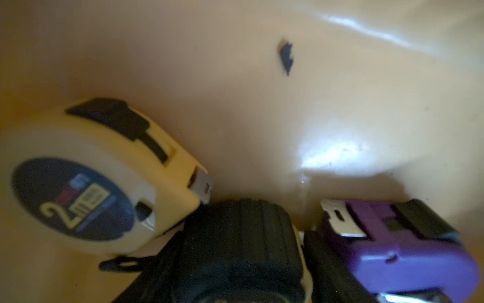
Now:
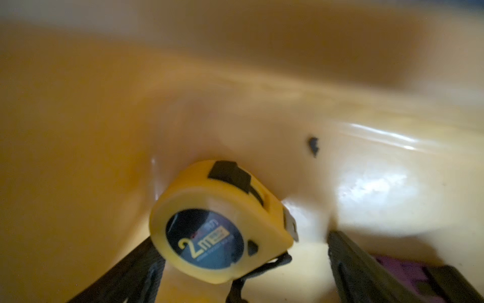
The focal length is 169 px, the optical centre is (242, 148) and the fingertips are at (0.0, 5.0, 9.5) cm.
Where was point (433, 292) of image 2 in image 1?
[402, 226]
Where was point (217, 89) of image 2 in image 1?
out of view
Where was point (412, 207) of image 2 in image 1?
[392, 139]
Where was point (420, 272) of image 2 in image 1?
[389, 209]
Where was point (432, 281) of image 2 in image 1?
[401, 216]
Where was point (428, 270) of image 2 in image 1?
[397, 207]
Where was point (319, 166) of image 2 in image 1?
[292, 87]
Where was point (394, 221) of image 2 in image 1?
[370, 157]
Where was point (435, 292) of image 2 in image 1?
[404, 226]
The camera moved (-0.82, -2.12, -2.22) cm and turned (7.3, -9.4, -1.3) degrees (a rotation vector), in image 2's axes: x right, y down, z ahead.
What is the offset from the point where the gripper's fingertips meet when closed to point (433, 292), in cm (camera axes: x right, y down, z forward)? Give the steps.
In image 1: (402, 226)
Lens distortion: small
With the camera's turn undone = (402, 226) rotated by (-7.3, 9.4, 1.3) degrees = (480, 280)
Parallax in x = 480 − 433 = 47 px
Pixels from centre = 480 − 242 = 238 px
Depth = (focal length × move right − pixels from centre × move ahead) / parallax = (169 × (-0.82) − 238 × (-2.22)) / 47 = (-138.58 − (-528.36)) / 47 = 389.78 / 47 = 8.3 cm
Right of the camera ≈ 9.4 cm
Down from the camera ≈ 6.6 cm
Offset = (right, down, depth) − fingertips = (9.4, 6.6, 8.3) − (0.0, 5.0, 9.5) = (9.4, 1.6, -1.2) cm
If I closed now, would that point be between the fingertips? no
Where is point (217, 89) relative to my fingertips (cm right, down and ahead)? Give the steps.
In image 1: out of view, so can't triangulate
Depth ≈ 7.8 cm
Right of the camera ≈ -1.2 cm
Down from the camera ≈ -2.5 cm
Offset = (right, down, depth) − fingertips = (-1.2, -2.5, 7.8) − (0.0, 5.0, 9.5) = (-1.2, -7.5, -1.7) cm
If I closed now, would that point be between the fingertips? no
